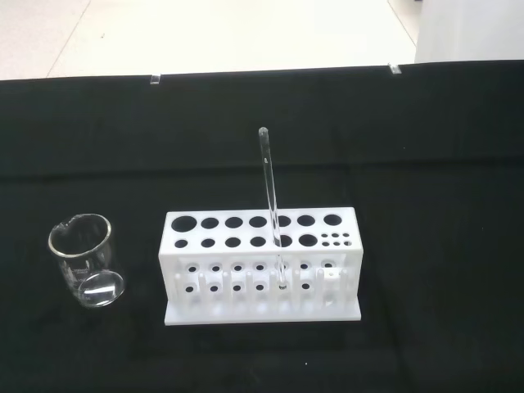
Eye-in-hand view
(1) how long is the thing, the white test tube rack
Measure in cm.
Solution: 22.7 cm
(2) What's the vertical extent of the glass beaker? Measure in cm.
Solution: 9.5 cm
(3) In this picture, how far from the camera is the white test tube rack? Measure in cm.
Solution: 56.8 cm
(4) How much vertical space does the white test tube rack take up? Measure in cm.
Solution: 9.0 cm
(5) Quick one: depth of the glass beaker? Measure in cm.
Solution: 60.2 cm
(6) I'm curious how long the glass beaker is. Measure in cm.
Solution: 11.3 cm
